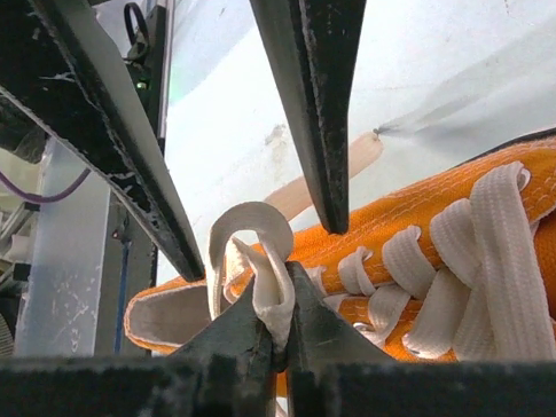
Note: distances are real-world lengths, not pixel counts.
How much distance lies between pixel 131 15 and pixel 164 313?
434 millimetres

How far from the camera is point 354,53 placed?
0.322 feet

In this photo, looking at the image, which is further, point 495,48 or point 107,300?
point 107,300

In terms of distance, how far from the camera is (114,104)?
9.3 cm

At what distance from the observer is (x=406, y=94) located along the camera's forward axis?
8.62 inches

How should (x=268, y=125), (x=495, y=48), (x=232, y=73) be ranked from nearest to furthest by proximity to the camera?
(x=495, y=48) < (x=268, y=125) < (x=232, y=73)

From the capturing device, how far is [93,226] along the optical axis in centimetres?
56.6

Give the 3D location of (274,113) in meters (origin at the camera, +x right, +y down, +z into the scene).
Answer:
(-0.002, -0.058, 0.305)

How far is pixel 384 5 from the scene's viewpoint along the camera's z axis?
24.1 cm

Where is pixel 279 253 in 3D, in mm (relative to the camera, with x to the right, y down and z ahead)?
(0, 12, 131)

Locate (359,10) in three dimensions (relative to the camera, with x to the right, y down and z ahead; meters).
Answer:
(0.015, -0.037, 0.092)

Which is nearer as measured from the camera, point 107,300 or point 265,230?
point 265,230

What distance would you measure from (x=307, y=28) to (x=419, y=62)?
140mm

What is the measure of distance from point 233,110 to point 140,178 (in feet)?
0.832

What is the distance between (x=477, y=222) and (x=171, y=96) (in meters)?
0.382

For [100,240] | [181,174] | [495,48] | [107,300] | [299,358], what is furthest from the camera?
[100,240]

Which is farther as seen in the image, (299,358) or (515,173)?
(515,173)

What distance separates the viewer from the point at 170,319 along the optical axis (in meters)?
0.230

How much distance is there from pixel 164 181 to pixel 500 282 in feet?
0.256

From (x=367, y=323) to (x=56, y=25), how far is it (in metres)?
0.108

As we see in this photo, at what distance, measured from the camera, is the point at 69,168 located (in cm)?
73.1

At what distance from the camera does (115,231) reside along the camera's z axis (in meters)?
0.483

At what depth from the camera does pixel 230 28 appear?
1.236ft
